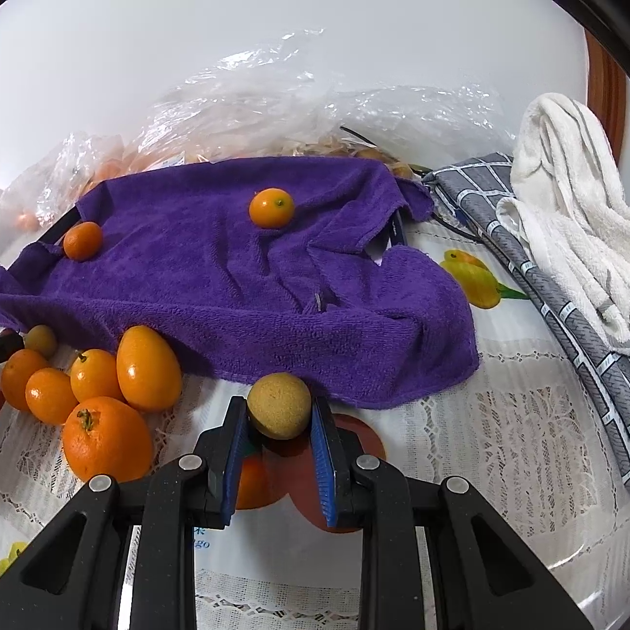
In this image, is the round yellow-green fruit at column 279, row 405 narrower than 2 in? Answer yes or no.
Yes.
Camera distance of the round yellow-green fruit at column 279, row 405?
About 109 mm.
